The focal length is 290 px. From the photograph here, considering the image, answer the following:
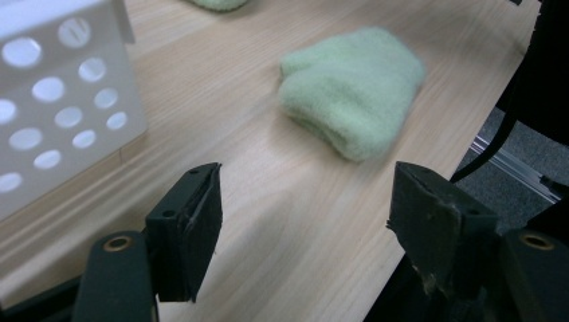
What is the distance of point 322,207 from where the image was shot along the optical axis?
0.489ft

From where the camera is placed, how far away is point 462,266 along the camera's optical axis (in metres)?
0.067

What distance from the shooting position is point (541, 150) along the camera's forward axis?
3.419 ft

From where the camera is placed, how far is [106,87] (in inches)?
4.41

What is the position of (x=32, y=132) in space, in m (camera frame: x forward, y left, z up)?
(0.102, 0.089, 0.010)

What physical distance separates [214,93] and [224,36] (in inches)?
2.12

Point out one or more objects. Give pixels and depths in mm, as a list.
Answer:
- white perforated basket (59, 109): 103 mm

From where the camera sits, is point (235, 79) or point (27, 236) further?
point (235, 79)

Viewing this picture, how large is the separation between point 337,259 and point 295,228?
0.024 metres

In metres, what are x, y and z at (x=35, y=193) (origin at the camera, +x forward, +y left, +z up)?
(0.122, 0.105, -0.014)

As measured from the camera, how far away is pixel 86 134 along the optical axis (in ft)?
0.395

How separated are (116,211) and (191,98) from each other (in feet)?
0.244

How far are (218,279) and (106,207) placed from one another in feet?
0.198

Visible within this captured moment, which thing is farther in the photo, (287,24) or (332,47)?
(287,24)

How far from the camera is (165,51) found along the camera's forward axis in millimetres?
186

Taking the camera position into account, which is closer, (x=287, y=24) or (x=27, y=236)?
(x=27, y=236)

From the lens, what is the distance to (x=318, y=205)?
0.490 feet

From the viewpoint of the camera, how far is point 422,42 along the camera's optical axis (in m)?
0.238
